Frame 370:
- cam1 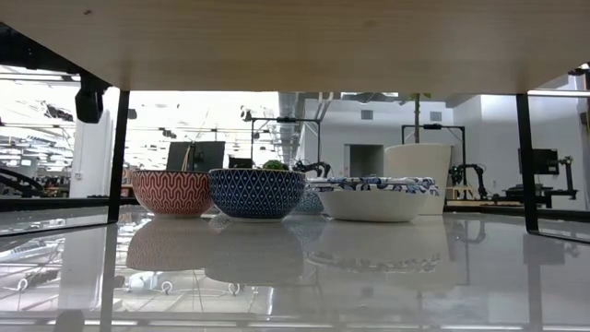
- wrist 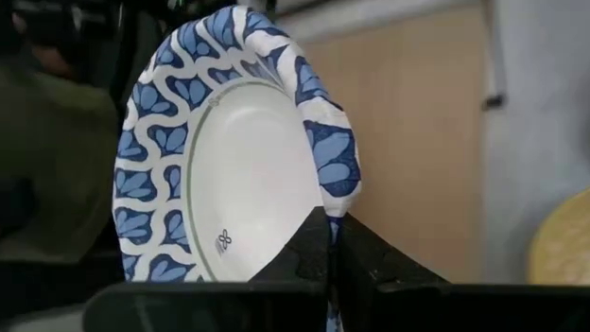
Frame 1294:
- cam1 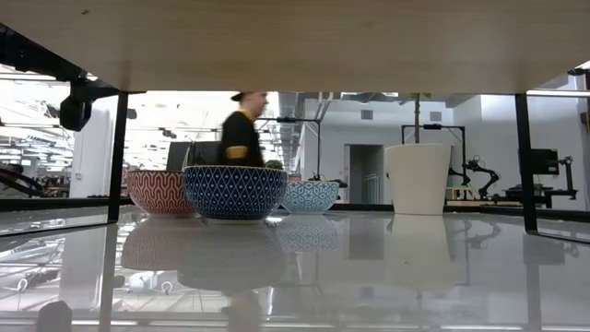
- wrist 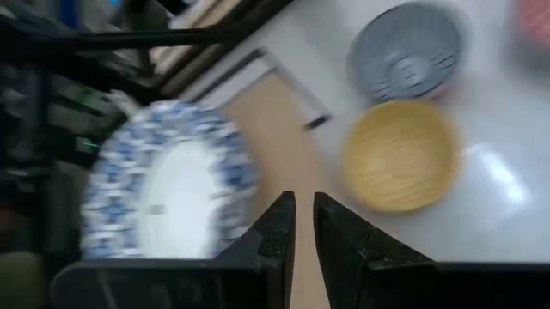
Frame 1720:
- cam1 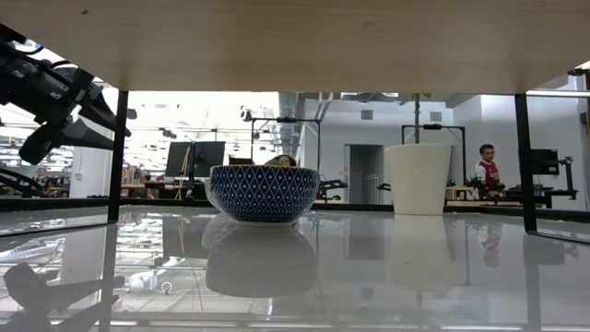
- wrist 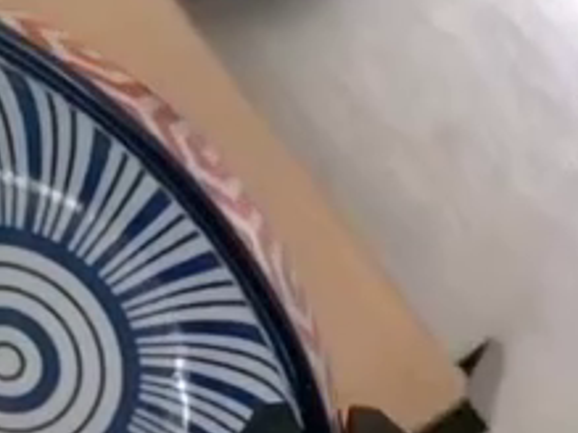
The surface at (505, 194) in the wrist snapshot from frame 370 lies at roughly 25.3 centimetres from the camera.
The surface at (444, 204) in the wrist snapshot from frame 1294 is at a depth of 30.1 centimetres.
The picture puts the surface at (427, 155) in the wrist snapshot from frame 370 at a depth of 29.7 centimetres.
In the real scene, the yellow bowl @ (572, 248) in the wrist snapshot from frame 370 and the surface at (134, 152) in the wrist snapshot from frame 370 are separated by 28.8 centimetres, point to point.
